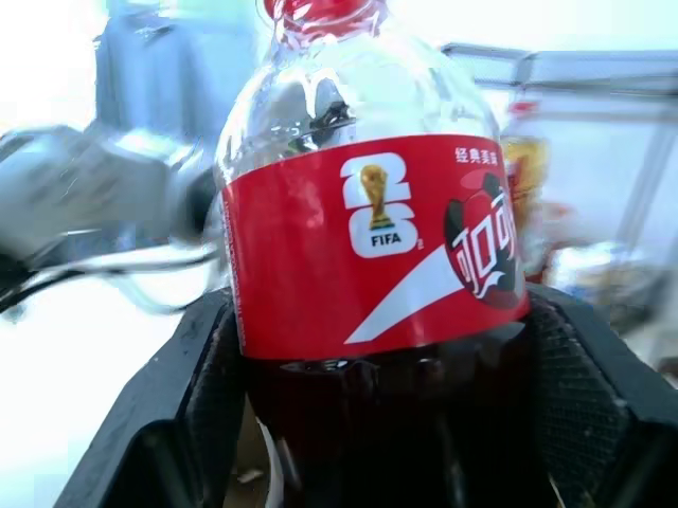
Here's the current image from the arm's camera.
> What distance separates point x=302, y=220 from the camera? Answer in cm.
Around 6.6 cm.
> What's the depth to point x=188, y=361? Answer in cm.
Point x=188, y=361 sits about 6.7 cm away.
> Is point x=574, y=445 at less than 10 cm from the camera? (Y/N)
Y.
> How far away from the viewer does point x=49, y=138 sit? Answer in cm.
I'd estimate 19.8 cm.
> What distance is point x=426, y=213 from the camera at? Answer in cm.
Estimated at 6.5 cm.
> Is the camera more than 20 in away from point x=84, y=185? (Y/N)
N.
